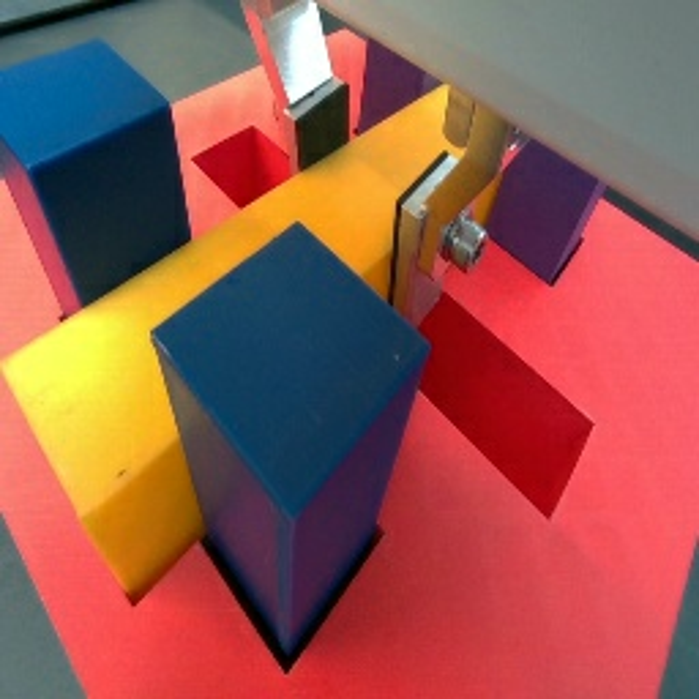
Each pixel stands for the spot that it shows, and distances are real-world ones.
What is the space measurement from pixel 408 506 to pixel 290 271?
64 mm

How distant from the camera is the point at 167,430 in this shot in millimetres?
82

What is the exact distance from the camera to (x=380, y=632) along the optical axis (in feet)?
0.31

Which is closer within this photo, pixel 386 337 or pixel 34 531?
pixel 386 337

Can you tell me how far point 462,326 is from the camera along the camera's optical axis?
0.504 feet

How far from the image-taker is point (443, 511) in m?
0.11

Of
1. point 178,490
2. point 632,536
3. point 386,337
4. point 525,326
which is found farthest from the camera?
point 525,326

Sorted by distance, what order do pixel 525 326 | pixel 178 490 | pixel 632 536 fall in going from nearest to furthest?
pixel 178 490, pixel 632 536, pixel 525 326

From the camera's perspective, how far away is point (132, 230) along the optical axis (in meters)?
0.10

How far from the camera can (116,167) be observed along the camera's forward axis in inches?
3.44

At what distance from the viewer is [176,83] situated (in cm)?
30.5

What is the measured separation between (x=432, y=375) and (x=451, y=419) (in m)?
0.02

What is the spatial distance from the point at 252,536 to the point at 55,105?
0.249 ft

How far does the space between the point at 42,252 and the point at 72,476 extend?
4.8 cm

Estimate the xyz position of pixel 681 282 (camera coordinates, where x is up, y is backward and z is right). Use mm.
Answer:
(20, -170, 137)

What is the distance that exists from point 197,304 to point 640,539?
0.397 feet

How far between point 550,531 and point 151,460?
99 millimetres

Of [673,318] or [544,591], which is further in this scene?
[673,318]

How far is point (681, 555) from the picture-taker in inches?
4.42

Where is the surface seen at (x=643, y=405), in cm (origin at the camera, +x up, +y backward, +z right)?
(-1.4, -13.6, 9.7)

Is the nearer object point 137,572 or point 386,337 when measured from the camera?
point 386,337

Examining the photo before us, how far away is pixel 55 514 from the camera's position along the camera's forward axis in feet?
0.33

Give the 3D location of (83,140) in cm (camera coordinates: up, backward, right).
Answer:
(3.0, -8.1, -5.0)
